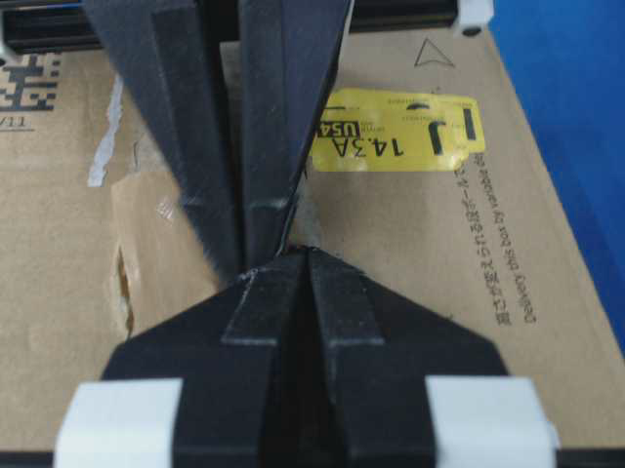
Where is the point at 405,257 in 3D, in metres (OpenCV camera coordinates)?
(0.027, 0.005, 0.179)

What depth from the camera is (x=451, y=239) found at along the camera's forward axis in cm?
18.5

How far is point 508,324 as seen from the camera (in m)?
0.17

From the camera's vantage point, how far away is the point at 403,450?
78 millimetres

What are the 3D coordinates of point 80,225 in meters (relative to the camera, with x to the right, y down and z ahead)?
(-0.062, -0.004, 0.172)

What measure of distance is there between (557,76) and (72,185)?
12.12 inches

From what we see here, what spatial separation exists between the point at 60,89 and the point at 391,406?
16.2 centimetres

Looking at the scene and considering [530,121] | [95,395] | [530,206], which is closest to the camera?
[95,395]

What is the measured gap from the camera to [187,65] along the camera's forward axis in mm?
138

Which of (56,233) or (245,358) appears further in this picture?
(56,233)

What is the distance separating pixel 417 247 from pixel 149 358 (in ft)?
0.34

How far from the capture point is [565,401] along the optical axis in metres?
0.16

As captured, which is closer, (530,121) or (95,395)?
(95,395)

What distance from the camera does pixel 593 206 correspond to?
33.0 cm

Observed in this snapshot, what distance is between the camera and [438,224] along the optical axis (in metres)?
0.19

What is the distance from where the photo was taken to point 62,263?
166mm

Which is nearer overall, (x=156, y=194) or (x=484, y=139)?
(x=156, y=194)

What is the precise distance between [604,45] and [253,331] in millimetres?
383

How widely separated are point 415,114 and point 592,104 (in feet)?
0.69

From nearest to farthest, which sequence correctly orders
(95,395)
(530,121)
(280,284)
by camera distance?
1. (95,395)
2. (280,284)
3. (530,121)

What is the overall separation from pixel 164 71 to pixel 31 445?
88mm

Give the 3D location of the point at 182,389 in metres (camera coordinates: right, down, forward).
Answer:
(-0.017, 0.020, 0.084)

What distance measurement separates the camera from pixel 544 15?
0.41 meters
